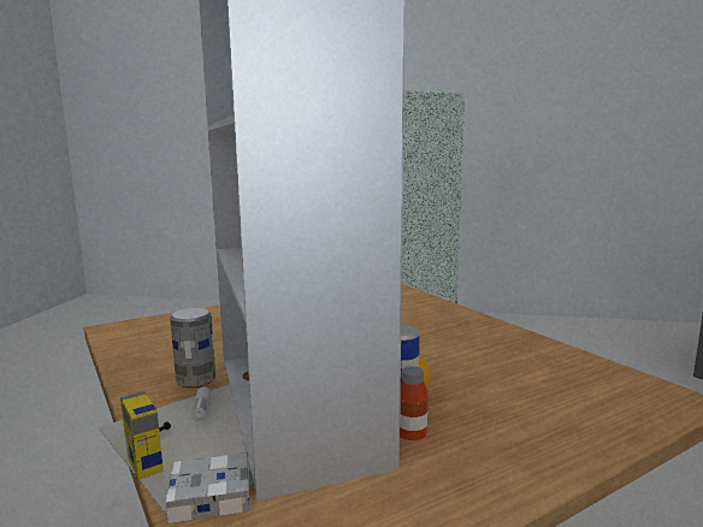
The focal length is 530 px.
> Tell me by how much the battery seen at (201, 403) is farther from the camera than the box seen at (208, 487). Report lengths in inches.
About 8.1 in
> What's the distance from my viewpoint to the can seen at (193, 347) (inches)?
About 34.4 in
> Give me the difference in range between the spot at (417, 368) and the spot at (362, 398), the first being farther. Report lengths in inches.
About 4.3 in
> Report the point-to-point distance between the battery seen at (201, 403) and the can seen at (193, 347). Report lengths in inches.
About 4.5 in
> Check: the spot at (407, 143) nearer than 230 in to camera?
Yes
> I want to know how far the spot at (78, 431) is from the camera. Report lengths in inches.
About 92.5 in
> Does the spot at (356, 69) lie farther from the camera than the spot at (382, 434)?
No
